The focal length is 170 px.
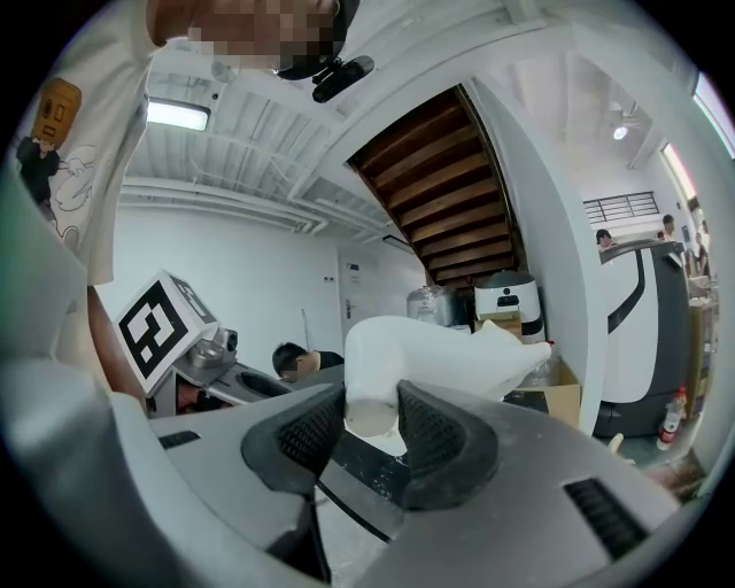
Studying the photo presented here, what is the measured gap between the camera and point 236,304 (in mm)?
1843

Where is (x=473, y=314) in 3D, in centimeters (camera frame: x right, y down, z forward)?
(137.4, 21.0, 213.9)

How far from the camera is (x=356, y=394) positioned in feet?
0.280

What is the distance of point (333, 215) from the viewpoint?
239.6 centimetres

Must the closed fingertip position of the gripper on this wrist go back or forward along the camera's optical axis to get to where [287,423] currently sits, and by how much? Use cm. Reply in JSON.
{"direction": "back", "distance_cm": 5.2}

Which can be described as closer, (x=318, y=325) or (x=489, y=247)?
(x=489, y=247)

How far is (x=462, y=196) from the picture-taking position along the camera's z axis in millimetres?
1551

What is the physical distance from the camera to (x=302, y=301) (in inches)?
97.50

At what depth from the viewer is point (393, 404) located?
0.087 metres

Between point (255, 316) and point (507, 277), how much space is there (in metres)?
2.720

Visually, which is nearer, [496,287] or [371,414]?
[371,414]

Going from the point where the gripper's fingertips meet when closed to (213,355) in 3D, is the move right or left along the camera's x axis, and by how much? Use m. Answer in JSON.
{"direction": "left", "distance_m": 0.130}

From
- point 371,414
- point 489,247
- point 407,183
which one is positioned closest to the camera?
point 371,414

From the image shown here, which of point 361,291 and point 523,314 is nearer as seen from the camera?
point 523,314

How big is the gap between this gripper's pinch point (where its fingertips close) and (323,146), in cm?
192.8

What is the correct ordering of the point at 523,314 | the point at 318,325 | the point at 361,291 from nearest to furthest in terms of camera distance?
the point at 523,314 < the point at 318,325 < the point at 361,291

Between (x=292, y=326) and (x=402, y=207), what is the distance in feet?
7.062

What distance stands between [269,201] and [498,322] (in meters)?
2.678

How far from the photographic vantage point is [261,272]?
2.114 meters

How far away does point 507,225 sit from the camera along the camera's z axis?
1.597 m

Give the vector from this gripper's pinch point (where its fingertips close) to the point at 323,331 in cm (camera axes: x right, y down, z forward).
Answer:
(-74.9, 46.3, 253.4)

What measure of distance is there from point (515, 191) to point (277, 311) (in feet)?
10.609

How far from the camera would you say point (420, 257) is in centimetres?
243.7

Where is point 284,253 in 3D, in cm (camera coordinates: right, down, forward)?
(-129.3, -67.1, 237.0)

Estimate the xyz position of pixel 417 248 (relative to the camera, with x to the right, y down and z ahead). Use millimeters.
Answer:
(648, -705, 2358)

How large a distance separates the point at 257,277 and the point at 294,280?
1.732ft

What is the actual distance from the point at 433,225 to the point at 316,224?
1.726 metres
